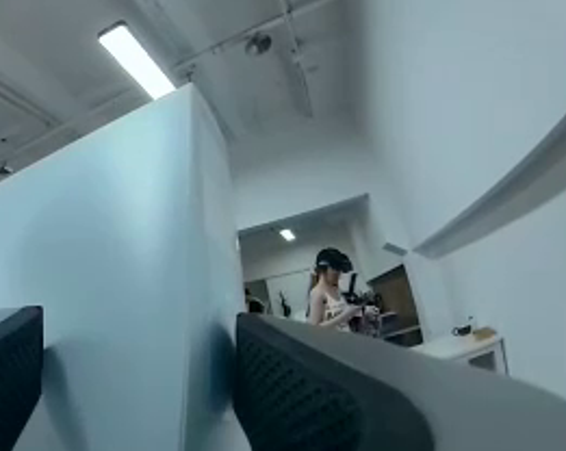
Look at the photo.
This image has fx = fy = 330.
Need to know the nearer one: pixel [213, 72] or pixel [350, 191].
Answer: pixel [213, 72]
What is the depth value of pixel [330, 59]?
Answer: roughly 9 feet
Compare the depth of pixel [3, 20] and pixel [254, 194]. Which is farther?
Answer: pixel [254, 194]
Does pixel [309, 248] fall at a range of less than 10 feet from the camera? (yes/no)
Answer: no
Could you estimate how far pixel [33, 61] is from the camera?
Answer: roughly 6 feet
